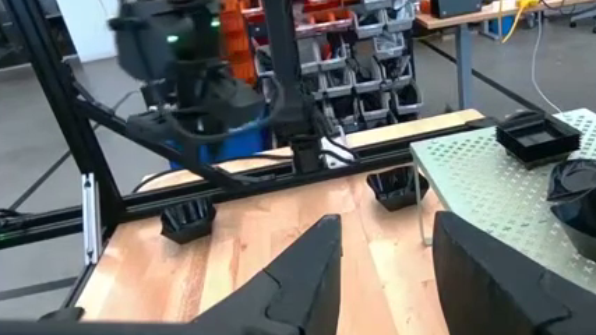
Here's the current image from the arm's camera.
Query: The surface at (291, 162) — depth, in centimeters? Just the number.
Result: 87.8
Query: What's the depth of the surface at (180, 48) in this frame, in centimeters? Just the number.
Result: 46.3
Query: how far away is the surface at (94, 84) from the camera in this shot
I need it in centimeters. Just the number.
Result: 476.1
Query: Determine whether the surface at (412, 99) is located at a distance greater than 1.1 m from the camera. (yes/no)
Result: Yes
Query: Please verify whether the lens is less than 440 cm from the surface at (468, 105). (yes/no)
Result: Yes
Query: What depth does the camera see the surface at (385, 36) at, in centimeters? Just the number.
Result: 219.6
